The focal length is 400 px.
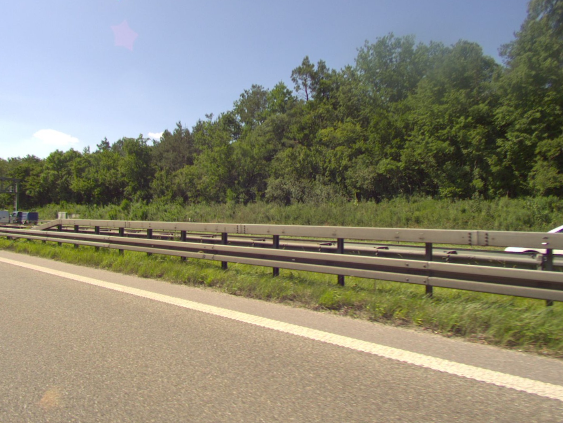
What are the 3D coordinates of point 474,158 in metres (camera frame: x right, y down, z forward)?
(13.99, -3.77, 31.26)

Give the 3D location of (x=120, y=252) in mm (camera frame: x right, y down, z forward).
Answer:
(-4292, 1077, 10366)

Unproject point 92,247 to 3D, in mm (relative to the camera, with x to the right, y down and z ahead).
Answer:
(-5871, 1098, 11993)

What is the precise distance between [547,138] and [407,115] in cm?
954

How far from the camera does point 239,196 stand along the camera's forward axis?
43398mm

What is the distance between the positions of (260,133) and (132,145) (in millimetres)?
19023

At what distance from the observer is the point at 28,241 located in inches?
564

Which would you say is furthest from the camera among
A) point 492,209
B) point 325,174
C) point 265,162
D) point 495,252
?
point 265,162

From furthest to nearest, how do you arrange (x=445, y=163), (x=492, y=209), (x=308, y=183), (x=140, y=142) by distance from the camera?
(x=140, y=142) > (x=308, y=183) > (x=445, y=163) > (x=492, y=209)

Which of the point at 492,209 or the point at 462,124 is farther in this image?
the point at 462,124

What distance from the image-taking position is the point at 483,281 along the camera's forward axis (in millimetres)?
5057

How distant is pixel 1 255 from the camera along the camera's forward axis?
12094 millimetres

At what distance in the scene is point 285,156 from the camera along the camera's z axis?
39.3m

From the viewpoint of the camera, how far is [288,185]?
42957 millimetres

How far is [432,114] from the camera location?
3220 centimetres

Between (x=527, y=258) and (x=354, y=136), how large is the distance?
33.6 m

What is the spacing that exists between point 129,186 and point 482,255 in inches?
2300

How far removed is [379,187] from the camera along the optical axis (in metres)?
34.7

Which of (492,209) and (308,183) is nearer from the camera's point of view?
(492,209)

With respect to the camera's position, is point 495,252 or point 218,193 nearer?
point 495,252

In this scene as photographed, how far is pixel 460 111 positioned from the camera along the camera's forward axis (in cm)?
3107

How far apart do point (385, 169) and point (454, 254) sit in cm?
2600

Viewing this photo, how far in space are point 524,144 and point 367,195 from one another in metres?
12.3
